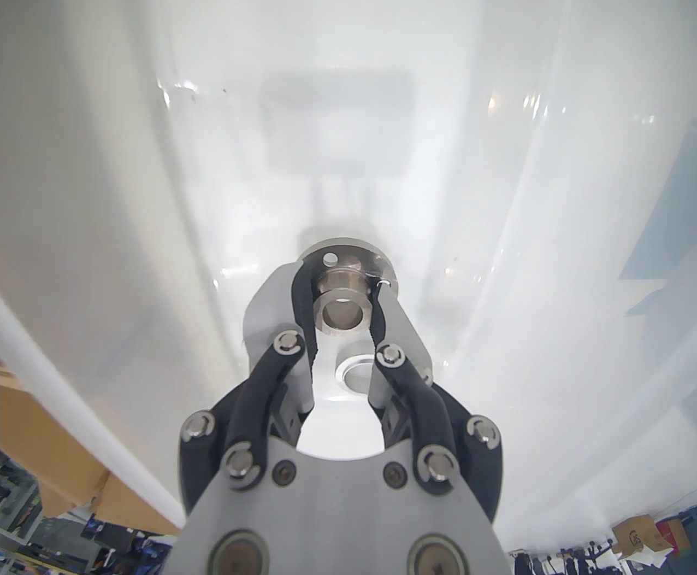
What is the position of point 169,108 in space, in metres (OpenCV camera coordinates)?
(-0.083, -0.083, 0.114)

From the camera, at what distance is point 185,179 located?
13.1 centimetres

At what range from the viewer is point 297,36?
0.101m

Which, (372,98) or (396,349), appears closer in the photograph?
(396,349)

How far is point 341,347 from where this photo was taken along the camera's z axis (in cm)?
19.0

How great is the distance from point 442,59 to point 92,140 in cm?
16.5

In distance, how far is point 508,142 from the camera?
0.120 metres

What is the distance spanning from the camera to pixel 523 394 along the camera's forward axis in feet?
0.718

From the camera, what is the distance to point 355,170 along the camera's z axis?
128mm

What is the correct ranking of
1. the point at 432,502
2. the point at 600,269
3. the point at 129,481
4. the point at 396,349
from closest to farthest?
the point at 432,502 < the point at 396,349 < the point at 129,481 < the point at 600,269

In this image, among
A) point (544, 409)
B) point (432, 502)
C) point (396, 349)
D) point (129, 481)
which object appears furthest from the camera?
point (544, 409)

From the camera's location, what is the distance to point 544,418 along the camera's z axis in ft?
0.816

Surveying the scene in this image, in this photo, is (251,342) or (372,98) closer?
(251,342)

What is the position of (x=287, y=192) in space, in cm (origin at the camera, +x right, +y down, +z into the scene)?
(-3.2, -4.9, 13.4)

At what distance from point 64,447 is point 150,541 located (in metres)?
3.539

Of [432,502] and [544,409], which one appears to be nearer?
[432,502]

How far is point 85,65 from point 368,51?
12.9 cm

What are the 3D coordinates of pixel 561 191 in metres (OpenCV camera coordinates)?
(0.108, -0.048, 0.130)

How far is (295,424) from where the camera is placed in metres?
0.086

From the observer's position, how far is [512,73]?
0.347 feet

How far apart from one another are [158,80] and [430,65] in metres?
0.119

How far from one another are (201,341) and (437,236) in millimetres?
181
